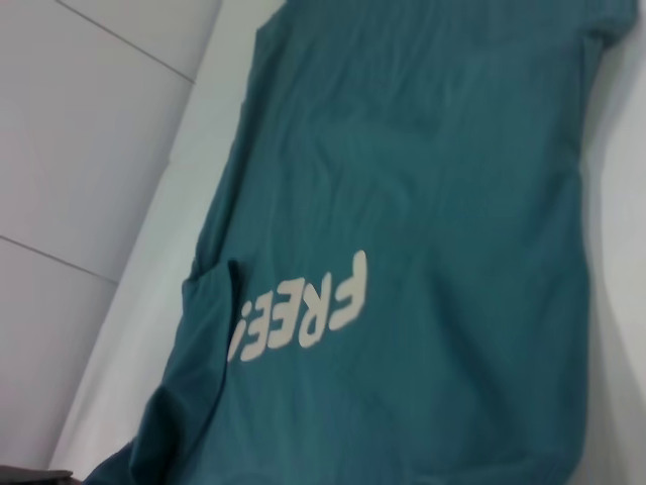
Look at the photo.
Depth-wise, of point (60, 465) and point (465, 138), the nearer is point (465, 138).
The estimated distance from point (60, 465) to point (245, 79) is 0.566 m.
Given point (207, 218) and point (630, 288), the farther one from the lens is point (207, 218).
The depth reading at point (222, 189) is 0.664 m.
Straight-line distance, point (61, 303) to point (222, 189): 0.432 m.
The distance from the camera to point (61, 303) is 0.943 m.
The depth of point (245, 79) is 0.823 m.
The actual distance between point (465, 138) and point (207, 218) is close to 0.374 m.
